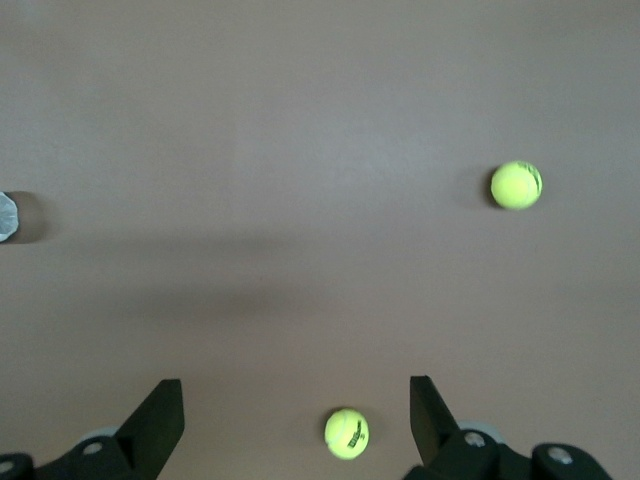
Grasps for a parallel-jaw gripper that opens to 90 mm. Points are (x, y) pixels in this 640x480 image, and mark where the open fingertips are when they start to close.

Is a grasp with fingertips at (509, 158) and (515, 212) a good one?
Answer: Yes

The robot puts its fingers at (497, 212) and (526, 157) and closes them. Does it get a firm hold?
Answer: Yes

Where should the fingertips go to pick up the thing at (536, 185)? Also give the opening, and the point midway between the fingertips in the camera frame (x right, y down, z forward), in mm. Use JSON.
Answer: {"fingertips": [[510, 215], [513, 156]], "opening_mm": 86, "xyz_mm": [279, -82, 566]}

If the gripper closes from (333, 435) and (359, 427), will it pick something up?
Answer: No

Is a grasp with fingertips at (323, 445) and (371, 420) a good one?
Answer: Yes

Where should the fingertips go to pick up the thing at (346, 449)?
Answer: [[318, 435], [373, 426]]

